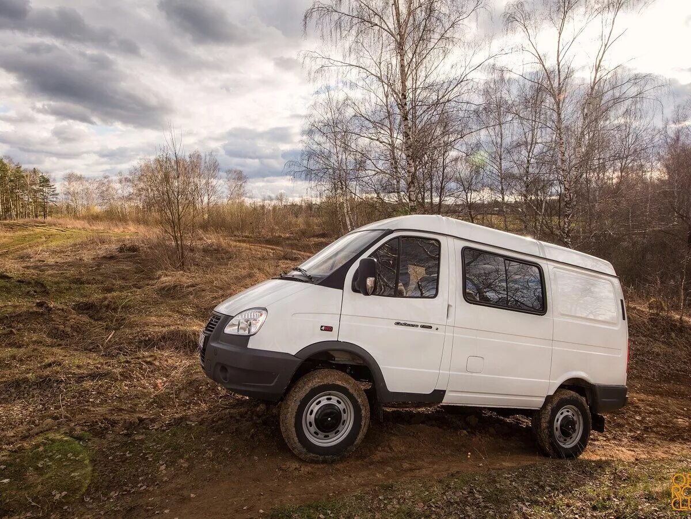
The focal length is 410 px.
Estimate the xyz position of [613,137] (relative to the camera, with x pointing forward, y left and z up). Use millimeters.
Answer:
(19516, -12768, 5801)

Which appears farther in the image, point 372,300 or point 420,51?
point 420,51

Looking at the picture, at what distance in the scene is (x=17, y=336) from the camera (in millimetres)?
6855

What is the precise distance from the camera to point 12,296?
29.2 feet

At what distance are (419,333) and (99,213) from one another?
4002cm

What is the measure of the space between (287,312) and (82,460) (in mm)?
2356

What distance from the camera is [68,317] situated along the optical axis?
795 centimetres

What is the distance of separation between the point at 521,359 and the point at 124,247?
16518mm

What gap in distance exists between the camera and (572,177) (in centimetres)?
1450

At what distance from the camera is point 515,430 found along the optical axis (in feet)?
18.1

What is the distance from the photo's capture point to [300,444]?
3.82 metres

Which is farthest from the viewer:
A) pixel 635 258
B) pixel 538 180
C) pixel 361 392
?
pixel 635 258

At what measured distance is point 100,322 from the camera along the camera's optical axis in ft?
26.1

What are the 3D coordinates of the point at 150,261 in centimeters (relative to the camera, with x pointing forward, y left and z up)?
(1453, 693, -7)

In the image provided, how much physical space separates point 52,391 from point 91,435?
4.72ft

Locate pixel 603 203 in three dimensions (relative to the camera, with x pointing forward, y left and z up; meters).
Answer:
(19.06, -12.02, 2.59)

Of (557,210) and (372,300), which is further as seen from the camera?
(557,210)

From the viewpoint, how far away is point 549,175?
17891mm

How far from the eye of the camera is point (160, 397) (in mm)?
5379

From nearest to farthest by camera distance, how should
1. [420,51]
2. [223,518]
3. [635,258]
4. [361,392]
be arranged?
[223,518], [361,392], [420,51], [635,258]

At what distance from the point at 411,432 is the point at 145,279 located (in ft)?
32.4

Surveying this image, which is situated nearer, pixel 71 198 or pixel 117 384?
pixel 117 384

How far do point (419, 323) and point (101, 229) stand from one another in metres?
28.7
